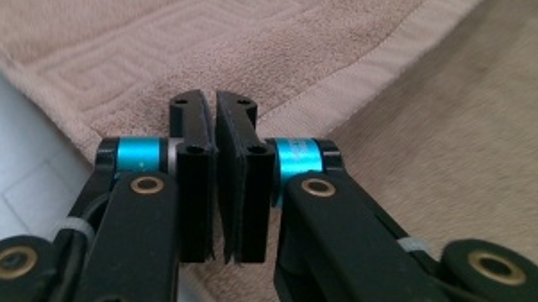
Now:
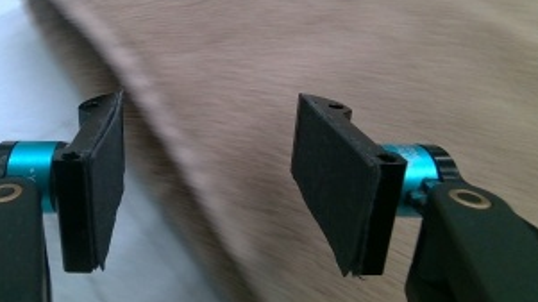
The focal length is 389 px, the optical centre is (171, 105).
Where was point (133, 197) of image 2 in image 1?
hidden
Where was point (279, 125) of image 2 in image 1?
hidden
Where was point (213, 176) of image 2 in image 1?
hidden
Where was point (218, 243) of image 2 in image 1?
hidden
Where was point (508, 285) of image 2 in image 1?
on the gripper
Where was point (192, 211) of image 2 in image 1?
hidden
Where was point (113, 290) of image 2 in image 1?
out of view
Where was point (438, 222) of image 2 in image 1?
on the gripper
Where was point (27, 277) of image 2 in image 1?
on the gripper
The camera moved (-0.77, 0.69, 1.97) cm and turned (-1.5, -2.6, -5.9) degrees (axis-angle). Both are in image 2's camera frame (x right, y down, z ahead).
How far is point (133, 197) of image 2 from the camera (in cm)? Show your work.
Match in image 1: hidden, so can't triangulate
Depth by eye ≈ 10.7 cm
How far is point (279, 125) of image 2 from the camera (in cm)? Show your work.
Match in image 1: hidden, so can't triangulate
Depth by eye ≈ 12.0 cm
